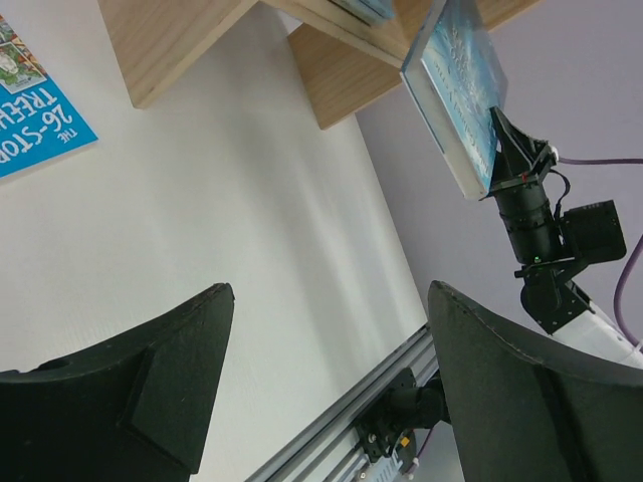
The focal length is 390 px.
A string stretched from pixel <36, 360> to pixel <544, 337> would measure 36.2 cm.
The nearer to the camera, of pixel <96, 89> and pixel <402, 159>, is pixel <96, 89>.
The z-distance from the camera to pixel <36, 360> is 30.7 cm.
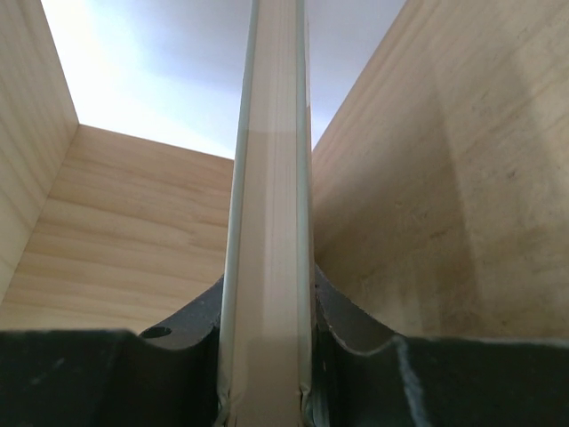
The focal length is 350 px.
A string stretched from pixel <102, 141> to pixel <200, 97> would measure 12.1 cm.
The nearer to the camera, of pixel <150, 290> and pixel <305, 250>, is pixel <305, 250>.
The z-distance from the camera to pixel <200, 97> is 38.1 cm.
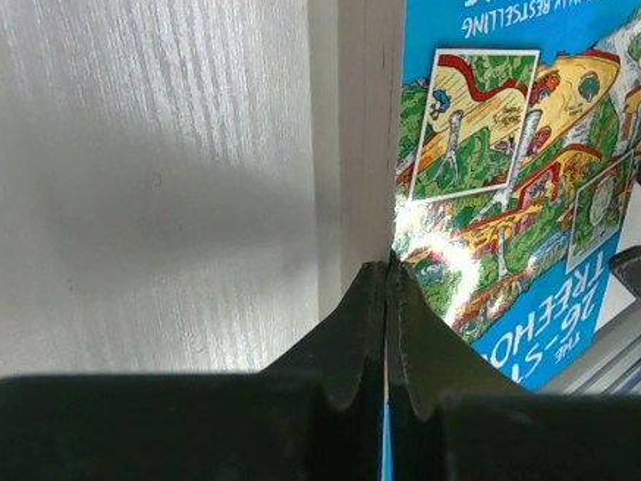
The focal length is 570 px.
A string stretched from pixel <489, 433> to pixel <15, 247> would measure 9.8 cm.
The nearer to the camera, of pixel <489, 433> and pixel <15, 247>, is pixel <489, 433>.
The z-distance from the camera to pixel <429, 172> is 12.7 cm.
